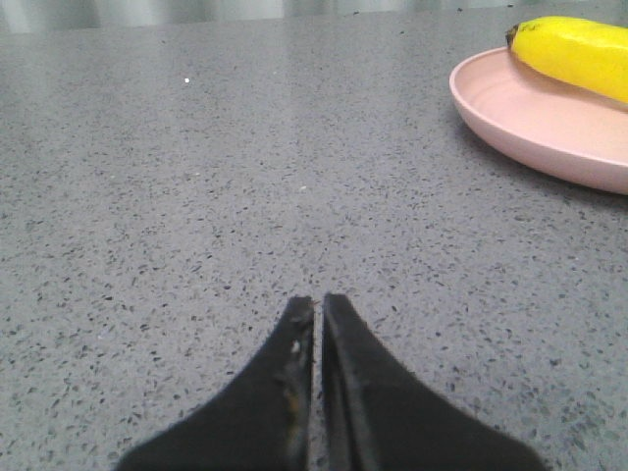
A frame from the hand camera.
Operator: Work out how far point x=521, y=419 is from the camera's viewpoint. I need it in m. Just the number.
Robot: 0.148
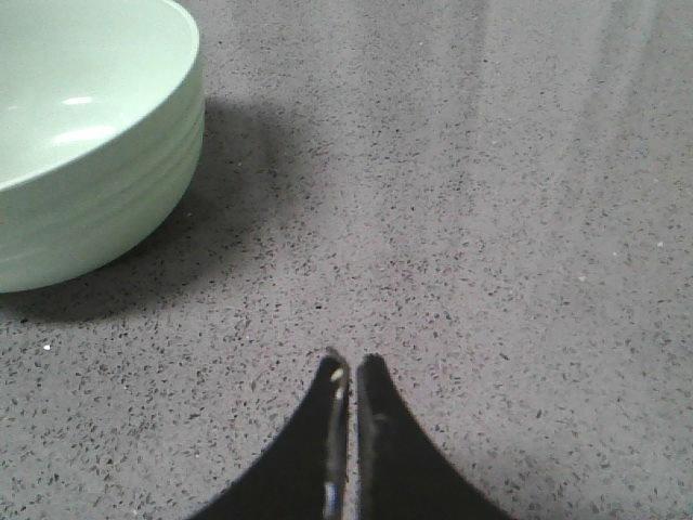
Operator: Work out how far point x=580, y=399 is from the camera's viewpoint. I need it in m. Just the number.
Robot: 0.219
